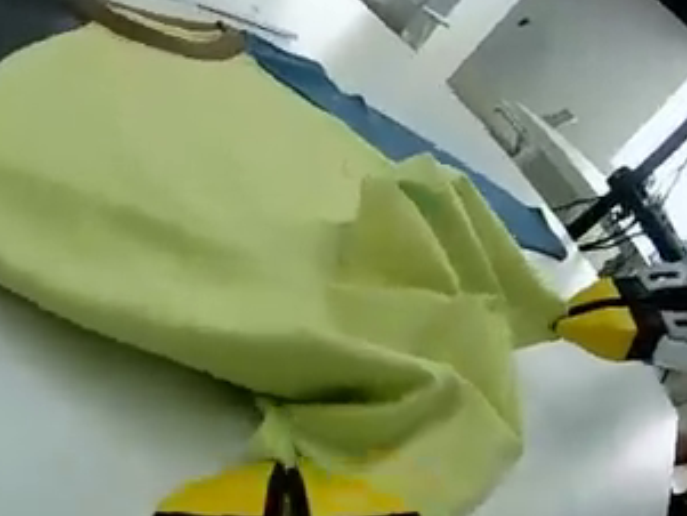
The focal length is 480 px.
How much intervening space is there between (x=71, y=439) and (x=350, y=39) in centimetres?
57.5

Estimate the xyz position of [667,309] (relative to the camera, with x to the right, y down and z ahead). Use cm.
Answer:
(20.7, 3.1, 25.3)

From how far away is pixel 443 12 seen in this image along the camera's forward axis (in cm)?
374.3

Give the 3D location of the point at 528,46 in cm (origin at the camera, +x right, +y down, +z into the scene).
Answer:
(199.9, -218.7, 446.2)

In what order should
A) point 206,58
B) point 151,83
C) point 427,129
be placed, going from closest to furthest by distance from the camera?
point 151,83 → point 206,58 → point 427,129

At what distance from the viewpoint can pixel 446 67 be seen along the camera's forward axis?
14.172 feet

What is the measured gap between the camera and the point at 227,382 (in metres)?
0.145

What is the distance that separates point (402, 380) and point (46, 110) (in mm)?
168

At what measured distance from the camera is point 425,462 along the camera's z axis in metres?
0.144

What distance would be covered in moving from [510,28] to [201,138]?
528.4cm

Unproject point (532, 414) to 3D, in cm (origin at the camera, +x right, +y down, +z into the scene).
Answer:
(11.5, 9.1, 26.1)

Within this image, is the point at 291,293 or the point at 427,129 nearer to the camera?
the point at 291,293

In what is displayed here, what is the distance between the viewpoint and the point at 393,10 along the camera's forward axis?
99.16 inches

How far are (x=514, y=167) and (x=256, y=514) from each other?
0.714m

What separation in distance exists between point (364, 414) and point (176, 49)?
234mm

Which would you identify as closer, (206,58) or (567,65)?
(206,58)

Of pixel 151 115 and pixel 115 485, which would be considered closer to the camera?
pixel 115 485

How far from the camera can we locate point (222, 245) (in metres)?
0.171

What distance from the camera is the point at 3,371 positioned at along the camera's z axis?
0.322 feet

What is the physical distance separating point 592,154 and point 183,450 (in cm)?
493.0

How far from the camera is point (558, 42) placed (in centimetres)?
426.6

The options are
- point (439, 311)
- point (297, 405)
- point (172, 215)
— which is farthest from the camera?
point (439, 311)

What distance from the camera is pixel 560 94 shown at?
4.335 metres
